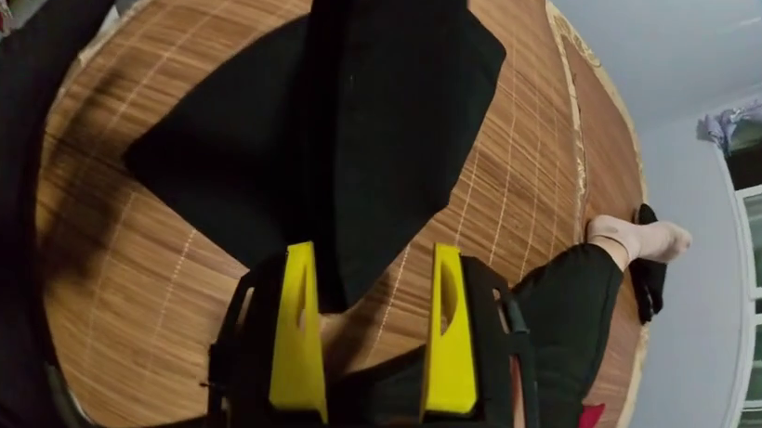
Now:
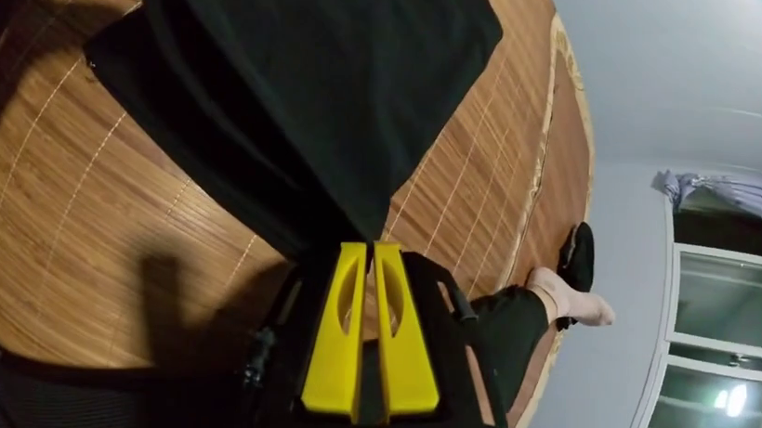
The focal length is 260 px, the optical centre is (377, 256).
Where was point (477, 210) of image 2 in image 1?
[527, 236]
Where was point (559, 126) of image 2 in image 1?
[590, 115]
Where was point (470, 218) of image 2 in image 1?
[522, 247]
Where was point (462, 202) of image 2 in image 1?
[510, 234]
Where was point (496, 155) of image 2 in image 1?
[534, 174]
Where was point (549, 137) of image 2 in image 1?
[583, 132]
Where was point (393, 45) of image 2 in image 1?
[404, 106]
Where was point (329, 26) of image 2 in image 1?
[341, 111]
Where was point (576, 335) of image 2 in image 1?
[662, 325]
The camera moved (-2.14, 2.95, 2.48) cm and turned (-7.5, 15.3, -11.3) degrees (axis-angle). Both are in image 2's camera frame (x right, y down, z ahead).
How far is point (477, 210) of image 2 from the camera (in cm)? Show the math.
Match in image 1: (527, 236)
Lens distortion: too large to triangulate
Depth ≈ 42.1 cm
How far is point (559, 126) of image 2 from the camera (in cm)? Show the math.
Match in image 1: (590, 115)
Lens distortion: too large to triangulate
Depth ≈ 73.2 cm
